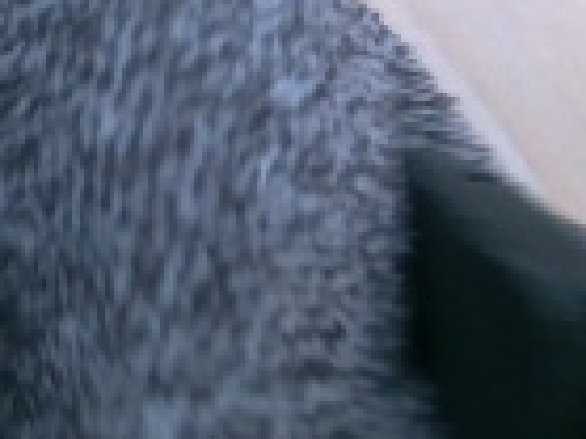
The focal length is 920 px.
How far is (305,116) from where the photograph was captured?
0.090m

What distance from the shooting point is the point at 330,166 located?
90mm

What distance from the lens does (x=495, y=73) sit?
141mm

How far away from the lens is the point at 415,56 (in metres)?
0.137

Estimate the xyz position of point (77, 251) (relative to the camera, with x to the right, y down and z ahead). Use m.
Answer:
(-0.019, 0.003, 0.082)

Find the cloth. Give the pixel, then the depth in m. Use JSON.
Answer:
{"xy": [69, 145], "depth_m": 0.084}

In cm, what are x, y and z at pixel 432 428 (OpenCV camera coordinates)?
(1.2, 1.9, 9.0)

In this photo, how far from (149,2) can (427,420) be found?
47mm

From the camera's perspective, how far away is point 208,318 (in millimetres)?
82

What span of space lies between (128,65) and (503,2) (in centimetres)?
7.8

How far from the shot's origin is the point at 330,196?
0.089m

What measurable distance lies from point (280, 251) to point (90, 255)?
0.056ft

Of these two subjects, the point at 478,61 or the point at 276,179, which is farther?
the point at 478,61

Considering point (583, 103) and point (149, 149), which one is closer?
point (149, 149)

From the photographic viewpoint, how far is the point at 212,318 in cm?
8.2

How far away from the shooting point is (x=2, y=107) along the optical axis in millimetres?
85
